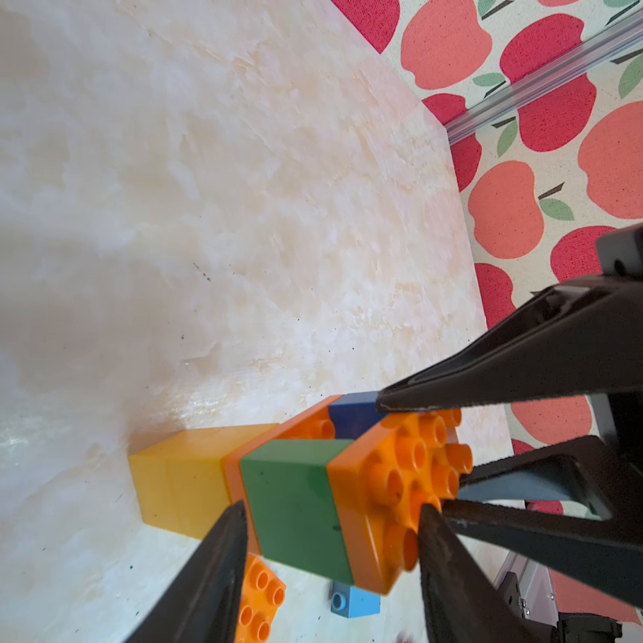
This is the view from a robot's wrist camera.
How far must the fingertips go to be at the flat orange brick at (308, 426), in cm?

Around 5.2 cm

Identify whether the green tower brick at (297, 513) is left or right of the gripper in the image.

Left

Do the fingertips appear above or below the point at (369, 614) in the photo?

Above

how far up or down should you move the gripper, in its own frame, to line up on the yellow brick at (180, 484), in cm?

Down: 3.6 cm

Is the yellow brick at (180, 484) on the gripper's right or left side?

Left

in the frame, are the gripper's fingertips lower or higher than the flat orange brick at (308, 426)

Lower

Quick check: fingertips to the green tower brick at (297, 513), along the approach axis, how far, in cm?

Around 0.9 cm

